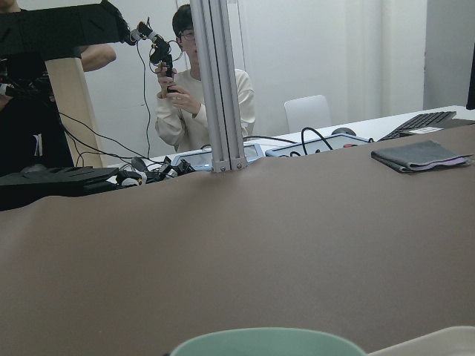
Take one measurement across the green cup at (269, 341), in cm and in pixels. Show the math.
Actual size ≈ 12.5 cm
Opposite edges: (185, 341), (349, 341)
Size in pixels = 349 − 185 = 164 px
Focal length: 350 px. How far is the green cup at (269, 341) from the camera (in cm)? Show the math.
Distance from the camera = focal length × actual size ÷ size in pixels = 350 × 12.5 ÷ 164 = 26.7 cm
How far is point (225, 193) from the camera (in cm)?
58.0
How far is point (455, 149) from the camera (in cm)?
65.0
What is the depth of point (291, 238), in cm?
41.0
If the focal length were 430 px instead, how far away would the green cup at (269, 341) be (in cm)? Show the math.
Distance from the camera = focal length × actual size ÷ size in pixels = 430 × 12.5 ÷ 164 = 32.8 cm
